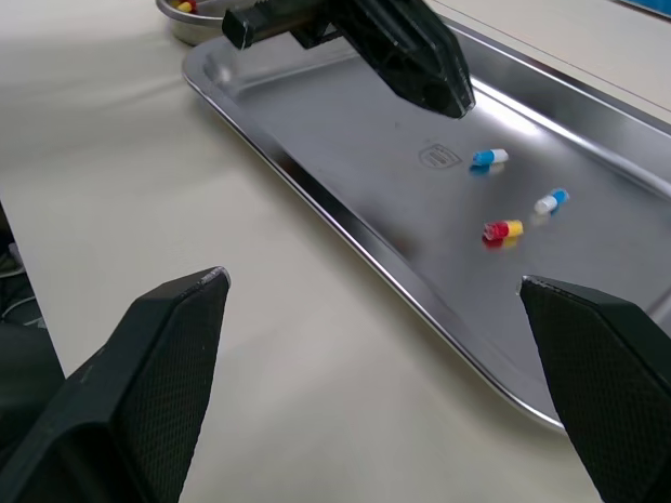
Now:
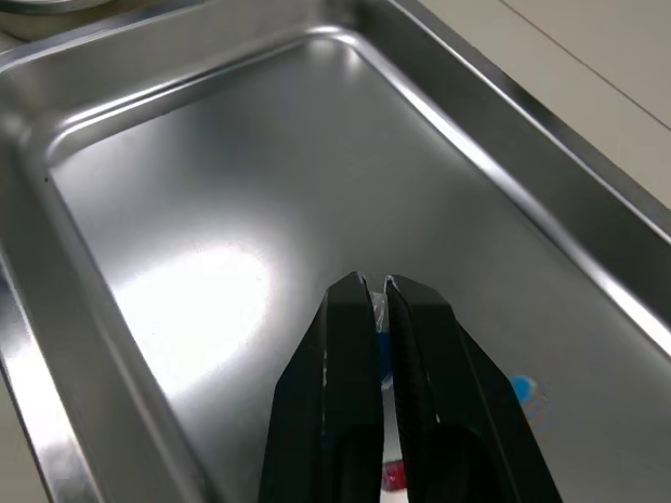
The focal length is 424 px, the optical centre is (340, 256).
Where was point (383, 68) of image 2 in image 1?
hidden
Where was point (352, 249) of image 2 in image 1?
[437, 138]
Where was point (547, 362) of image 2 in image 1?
[574, 190]
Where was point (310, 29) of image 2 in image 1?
hidden
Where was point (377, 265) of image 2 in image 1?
[454, 145]
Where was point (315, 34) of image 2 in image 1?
hidden
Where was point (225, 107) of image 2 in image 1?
[340, 76]
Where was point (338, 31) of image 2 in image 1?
hidden
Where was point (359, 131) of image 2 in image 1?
hidden
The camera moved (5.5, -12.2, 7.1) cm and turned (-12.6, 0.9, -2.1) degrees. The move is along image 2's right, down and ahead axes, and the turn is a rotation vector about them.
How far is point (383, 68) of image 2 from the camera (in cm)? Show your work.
In image 1: hidden, so can't triangulate
Depth by eye ~ 21.2 cm
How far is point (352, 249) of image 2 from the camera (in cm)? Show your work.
In image 1: (437, 138)
Lens distortion: small
Corrected for the turn = (437, 138) rotated by (12.6, -0.9, 2.1) degrees = (445, 34)
Shift in y = 34 - 249 = -215 px
Pixels from centre = 34 - 256 = -222 px
Depth = (focal length * move down - pixels from centre * move ahead) / shift = (424 * (-12.2) - (-222) * 7.1) / (-215) = (-5172.8 - (-1576.2)) / (-215) = -3596.6 / (-215) = 16.7 cm
